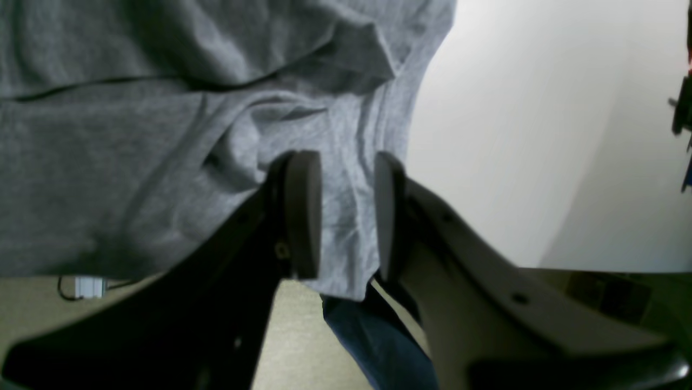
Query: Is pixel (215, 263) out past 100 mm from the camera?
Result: nope
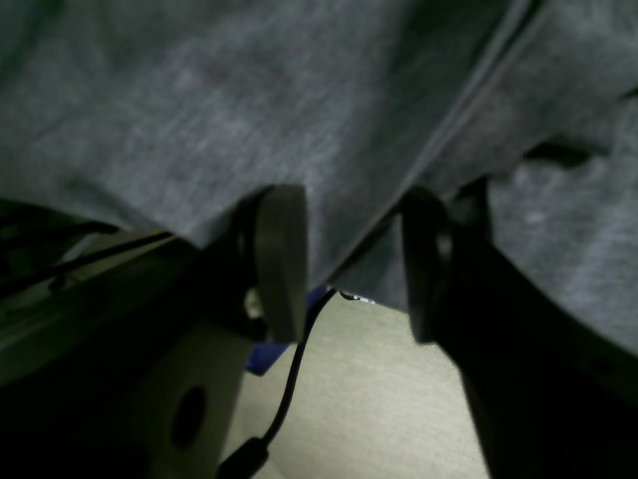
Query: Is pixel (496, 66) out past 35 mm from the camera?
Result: yep
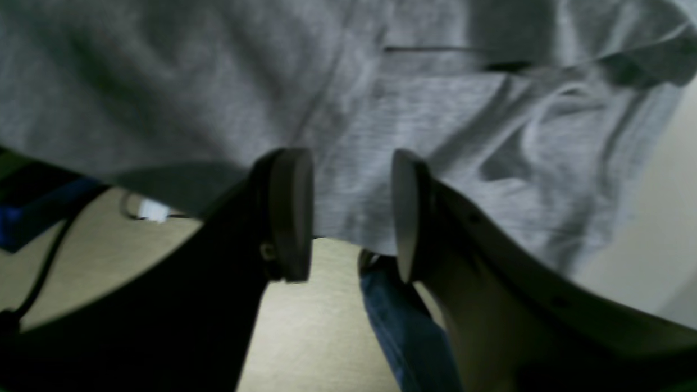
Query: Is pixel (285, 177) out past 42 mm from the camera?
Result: yep
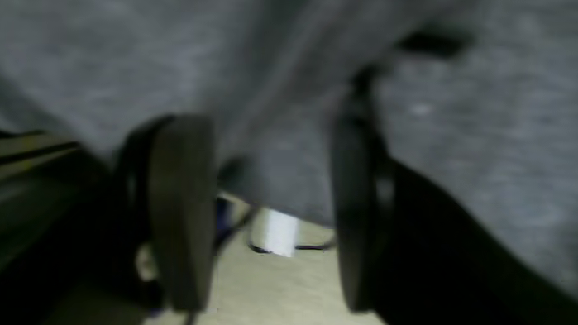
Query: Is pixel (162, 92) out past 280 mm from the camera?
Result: nope
